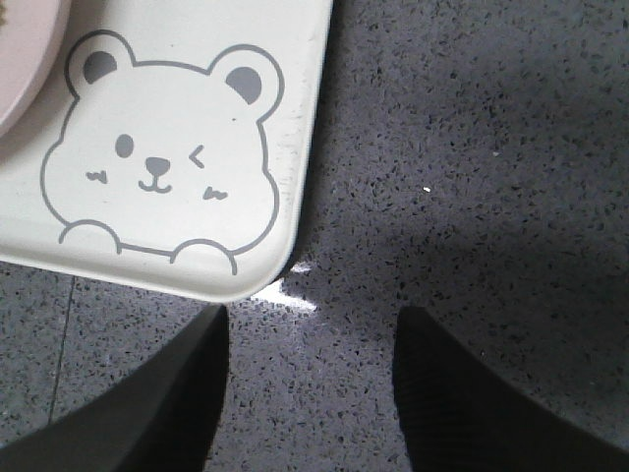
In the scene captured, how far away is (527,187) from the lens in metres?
0.19

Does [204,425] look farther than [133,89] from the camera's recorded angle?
No

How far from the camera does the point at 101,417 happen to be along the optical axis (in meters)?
0.07

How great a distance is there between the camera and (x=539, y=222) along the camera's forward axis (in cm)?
18.8

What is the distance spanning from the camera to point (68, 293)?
0.749ft

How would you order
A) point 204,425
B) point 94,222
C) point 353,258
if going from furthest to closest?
point 94,222, point 353,258, point 204,425

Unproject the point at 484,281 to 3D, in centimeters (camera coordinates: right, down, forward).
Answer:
(6.6, 2.4, 19.2)

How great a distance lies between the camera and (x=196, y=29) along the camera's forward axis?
21.4 centimetres

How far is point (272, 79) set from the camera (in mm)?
207

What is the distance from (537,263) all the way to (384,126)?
0.08 meters

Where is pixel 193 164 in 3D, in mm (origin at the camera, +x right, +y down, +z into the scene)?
(-54, -24, 214)

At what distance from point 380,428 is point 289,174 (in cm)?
11.1

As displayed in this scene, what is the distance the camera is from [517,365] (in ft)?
0.62

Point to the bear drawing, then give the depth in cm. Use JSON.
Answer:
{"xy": [162, 158], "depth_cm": 21.7}

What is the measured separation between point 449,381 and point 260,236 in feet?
0.44

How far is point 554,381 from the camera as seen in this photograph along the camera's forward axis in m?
0.19

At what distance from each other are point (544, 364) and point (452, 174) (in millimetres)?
80

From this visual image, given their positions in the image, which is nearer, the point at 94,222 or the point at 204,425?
the point at 204,425
